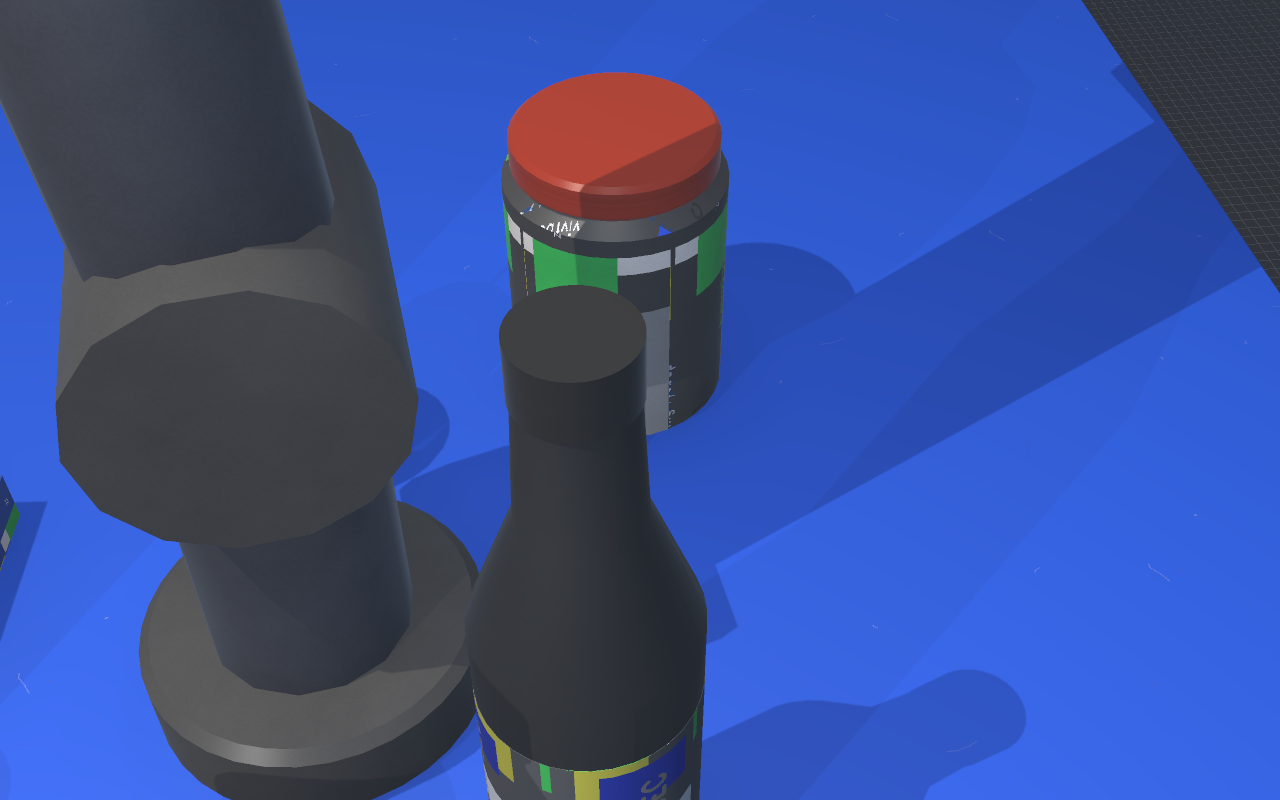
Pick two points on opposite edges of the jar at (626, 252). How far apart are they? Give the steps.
Real span ≈ 8.2 cm
Edge pixels: (507, 247), (724, 257)
Apparent span = √((724 − 507)² + (257 − 247)²) = 217 px
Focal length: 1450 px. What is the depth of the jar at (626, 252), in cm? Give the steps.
Distance = focal length × real span ÷ apparent span = 1450 × 8.2 ÷ 217 = 54.8 cm
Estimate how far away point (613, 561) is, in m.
0.32
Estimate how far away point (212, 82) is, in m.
0.32
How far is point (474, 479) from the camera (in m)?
0.58
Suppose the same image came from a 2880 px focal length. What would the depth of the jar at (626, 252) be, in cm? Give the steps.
Distance = focal length × real span ÷ apparent span = 2880 × 8.2 ÷ 217 = 108.8 cm
